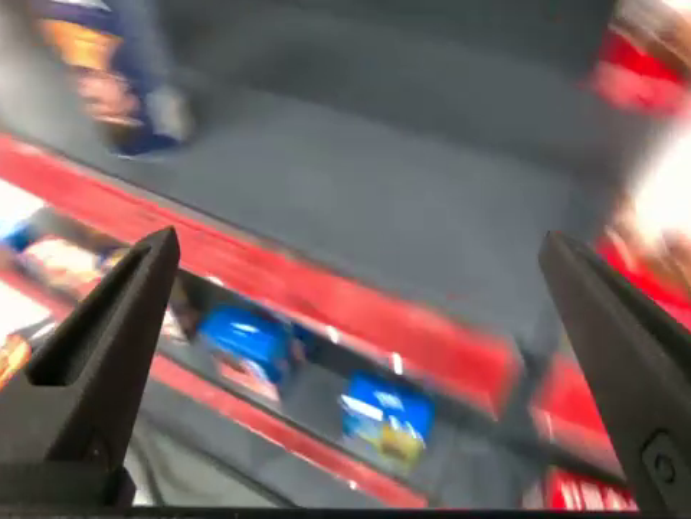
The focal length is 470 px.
Operator: Where along the depth axis is point 339,49, counting from the camera?
(A) 10 inches
(B) 18 inches
Robot: (B) 18 inches
Operator: Estimate the camera's range to point 269,413.
(A) 13 inches
(B) 26 inches
Robot: (B) 26 inches
Operator: Camera-to-point 446,480 range?
(A) 24 inches
(B) 11 inches
Robot: (A) 24 inches
Operator: is the camera less than 3 inches away from point 151,270
(A) No
(B) Yes
Robot: (A) No
Operator: Ranking point 92,323 and point 48,453 by distance from the camera, which comes out farther?
(A) point 92,323
(B) point 48,453
Robot: (A) point 92,323
Operator: Would point 546,170 be more than 30 inches from the camera in this shot?
(A) No
(B) Yes
Robot: (A) No
Operator: How much is the distance from point 339,49 to point 48,453?
(A) 25 inches
(B) 36 inches
(C) 17 inches
(D) 52 inches
Robot: (C) 17 inches
Operator: Not the pixel distance, the real one: how far is point 151,270 from point 269,413?
(A) 24 inches
(B) 73 inches
(C) 42 inches
Robot: (A) 24 inches
